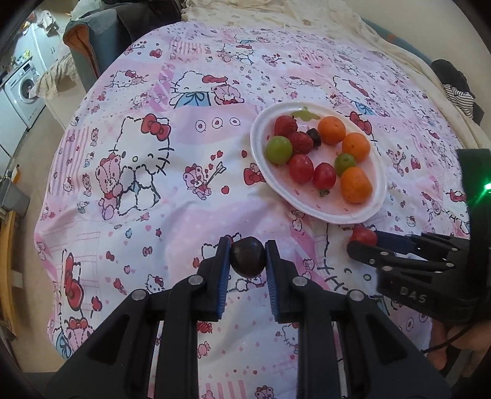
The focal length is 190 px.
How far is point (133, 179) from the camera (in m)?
0.185
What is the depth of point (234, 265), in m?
0.110
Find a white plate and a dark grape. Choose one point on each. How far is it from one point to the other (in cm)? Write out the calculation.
White plate: at (322, 212), depth ≈ 18.6 cm
Dark grape: at (248, 258), depth ≈ 10.9 cm
Offset in the image plane ≈ 8.1 cm
Depth offset = 18.6 - 10.9 = 7.7 cm
Straight-line distance = √(offset in the image plane² + depth offset²) = √(8.1² + 7.7²) = 11.2 cm
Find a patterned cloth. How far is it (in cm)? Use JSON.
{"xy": [138, 215], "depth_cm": 15.9}
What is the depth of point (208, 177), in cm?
20.8
